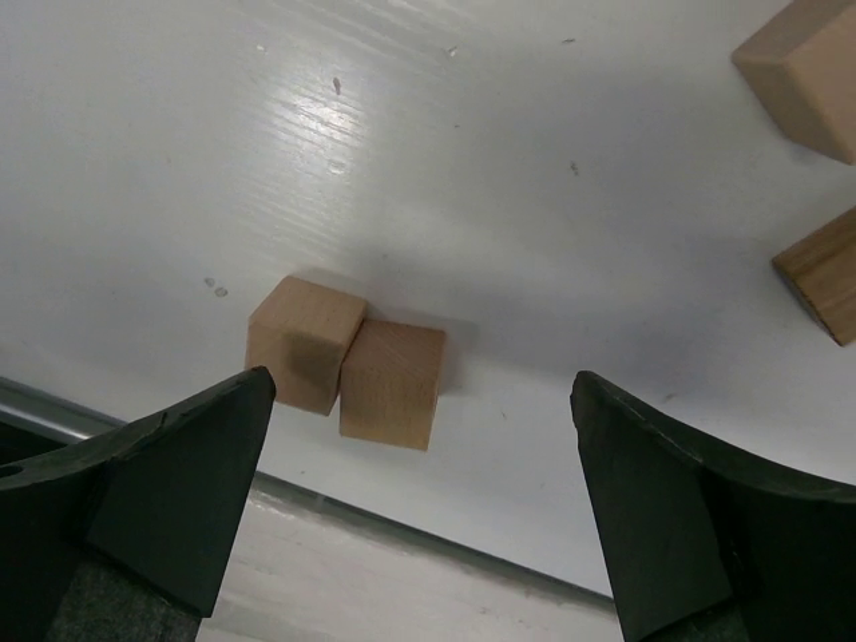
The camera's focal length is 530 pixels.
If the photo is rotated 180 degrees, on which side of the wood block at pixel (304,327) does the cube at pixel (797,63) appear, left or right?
left
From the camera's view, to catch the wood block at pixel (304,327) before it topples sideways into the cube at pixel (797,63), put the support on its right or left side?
right
